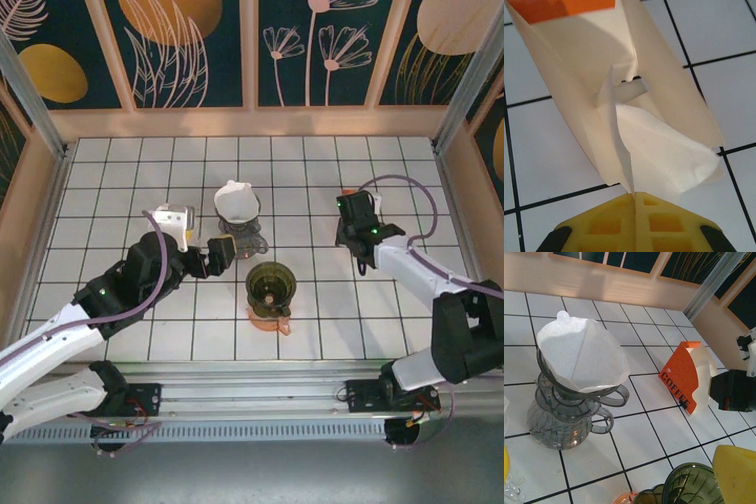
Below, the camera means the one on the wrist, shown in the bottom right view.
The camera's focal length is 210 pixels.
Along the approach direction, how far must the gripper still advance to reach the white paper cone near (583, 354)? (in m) 0.195 metres
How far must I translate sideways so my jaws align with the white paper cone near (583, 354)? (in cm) Left by 3.6 centimetres
